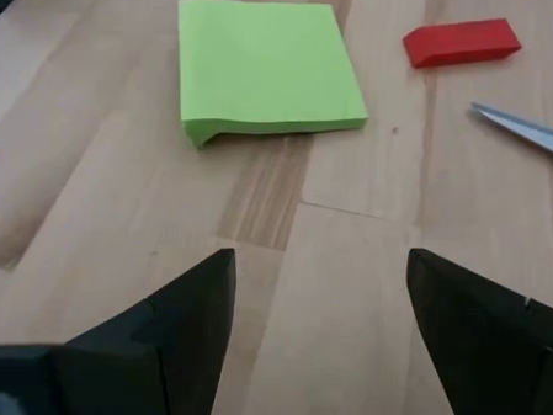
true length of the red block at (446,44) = 2 inches
